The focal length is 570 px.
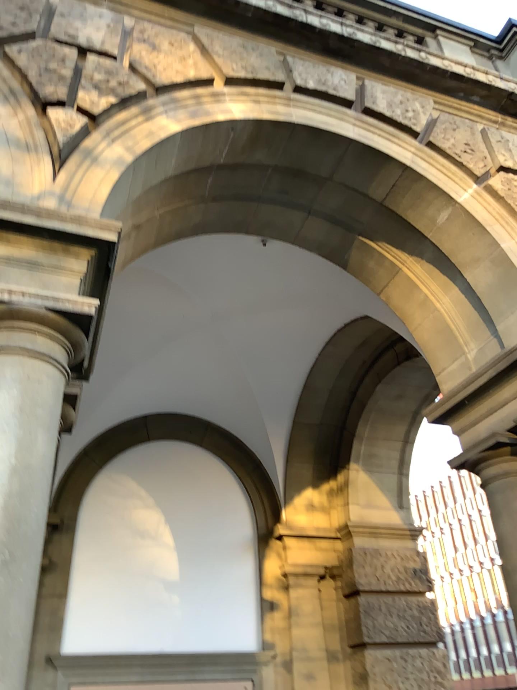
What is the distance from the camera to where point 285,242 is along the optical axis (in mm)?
4535

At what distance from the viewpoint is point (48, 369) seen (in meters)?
2.17

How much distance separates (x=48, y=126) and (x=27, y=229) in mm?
672

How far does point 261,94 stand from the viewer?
356 centimetres

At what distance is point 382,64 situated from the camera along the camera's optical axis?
13.5ft

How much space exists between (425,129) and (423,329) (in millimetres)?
1408

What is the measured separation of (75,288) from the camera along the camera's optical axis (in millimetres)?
2439

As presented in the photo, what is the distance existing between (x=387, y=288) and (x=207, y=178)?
162cm

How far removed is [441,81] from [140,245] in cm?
254

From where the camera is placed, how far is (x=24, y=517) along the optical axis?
1.91 metres

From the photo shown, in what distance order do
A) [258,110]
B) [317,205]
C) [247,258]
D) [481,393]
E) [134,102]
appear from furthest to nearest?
[247,258] → [317,205] → [481,393] → [258,110] → [134,102]

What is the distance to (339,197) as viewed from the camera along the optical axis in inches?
162

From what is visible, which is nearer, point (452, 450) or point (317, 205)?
point (452, 450)

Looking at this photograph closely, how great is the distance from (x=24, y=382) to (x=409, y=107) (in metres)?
3.20

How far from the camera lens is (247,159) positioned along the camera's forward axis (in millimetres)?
3734

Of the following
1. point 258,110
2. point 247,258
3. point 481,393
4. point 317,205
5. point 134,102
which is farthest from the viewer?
point 247,258

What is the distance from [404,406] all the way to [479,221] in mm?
1414

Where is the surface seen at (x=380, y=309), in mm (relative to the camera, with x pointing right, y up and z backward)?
(1010, 232, -4723)

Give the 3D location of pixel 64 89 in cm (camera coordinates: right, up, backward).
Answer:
(-97, 126, -289)

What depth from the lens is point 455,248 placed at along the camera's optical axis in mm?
3844

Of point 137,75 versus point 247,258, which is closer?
point 137,75

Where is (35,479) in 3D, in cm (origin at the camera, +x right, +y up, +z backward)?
(-77, -49, -198)

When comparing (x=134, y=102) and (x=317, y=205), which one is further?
(x=317, y=205)
